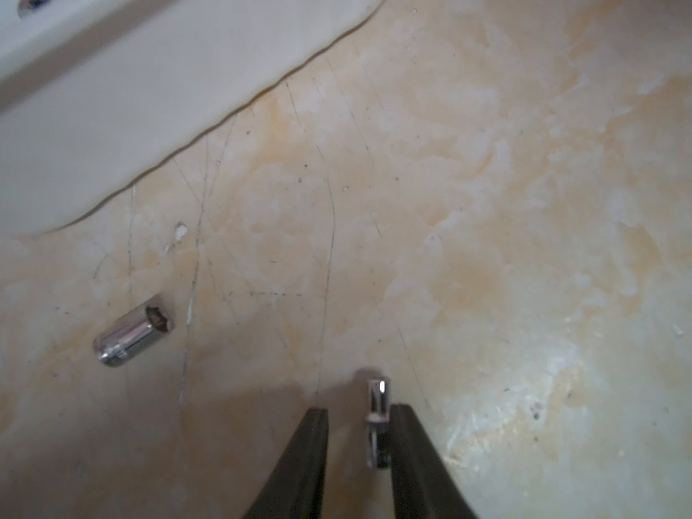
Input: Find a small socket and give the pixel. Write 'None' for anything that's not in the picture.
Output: (377, 418)
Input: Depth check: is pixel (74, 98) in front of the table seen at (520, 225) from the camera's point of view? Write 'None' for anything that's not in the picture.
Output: yes
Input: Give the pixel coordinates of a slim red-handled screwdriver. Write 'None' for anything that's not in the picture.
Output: None
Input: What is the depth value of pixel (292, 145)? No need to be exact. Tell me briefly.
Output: Roughly 13 centimetres.
